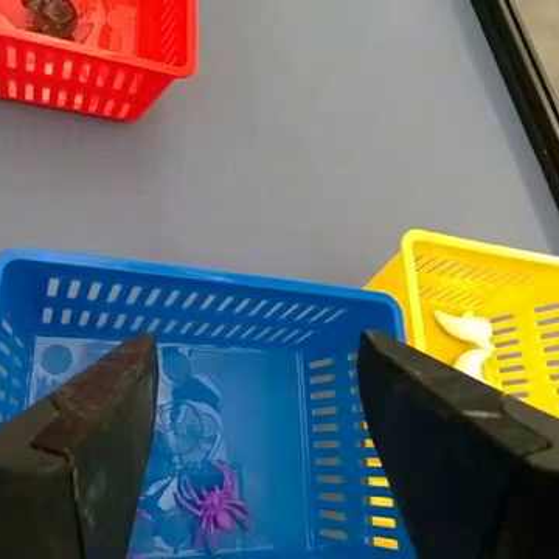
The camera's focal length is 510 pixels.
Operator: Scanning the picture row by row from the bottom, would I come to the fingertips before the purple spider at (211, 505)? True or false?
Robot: false
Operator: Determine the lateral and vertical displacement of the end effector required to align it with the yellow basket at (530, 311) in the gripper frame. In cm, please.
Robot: right 16.1 centimeters, then down 5.5 centimeters
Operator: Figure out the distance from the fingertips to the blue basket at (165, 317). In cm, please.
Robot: approx. 9.4 centimeters
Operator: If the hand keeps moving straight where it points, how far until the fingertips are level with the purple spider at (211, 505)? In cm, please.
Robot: approx. 6.0 centimeters
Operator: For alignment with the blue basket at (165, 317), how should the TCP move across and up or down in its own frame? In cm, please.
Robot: left 2.8 centimeters, then down 2.9 centimeters
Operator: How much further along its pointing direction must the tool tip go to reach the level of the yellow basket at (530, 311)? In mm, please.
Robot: approx. 149 millimeters
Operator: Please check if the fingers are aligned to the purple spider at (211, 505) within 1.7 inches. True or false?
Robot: false
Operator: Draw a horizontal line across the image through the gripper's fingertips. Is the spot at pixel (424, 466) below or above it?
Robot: below
